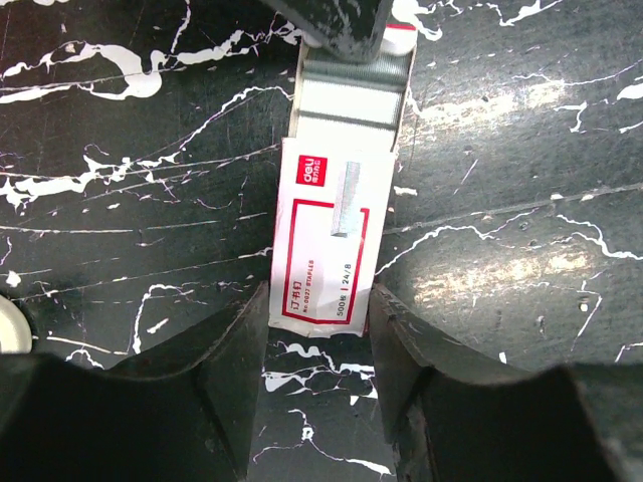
In this picture, how far from the camera is the inner tray at (x=352, y=90)? Tell me briefly.
=> The camera is 0.138 meters from the inner tray at (x=352, y=90).
Can you tell how far the white-and-red staple box at (x=327, y=242) is from the camera? Tell me briefly.
=> The depth is 0.138 meters.
Who's closer to the camera, point (x=431, y=365) or point (x=623, y=144)? Tell me briefly.
=> Point (x=431, y=365) is the nearer one.
I want to know how far point (x=163, y=166) is from the camera. Tell me briefly.
=> I'd say 0.151 meters.
What's the camera-distance offset of point (x=22, y=326) beyond point (x=517, y=31)? Tell me briefly.
=> 0.030 meters.
What is the distance between the white-and-red staple box at (x=327, y=242) and point (x=623, y=144), measured point to point? Tell me briefly.
=> The distance is about 0.111 meters.
Camera-to-point (x=525, y=326) range? Tell me briefly.
=> It's about 0.152 meters away.
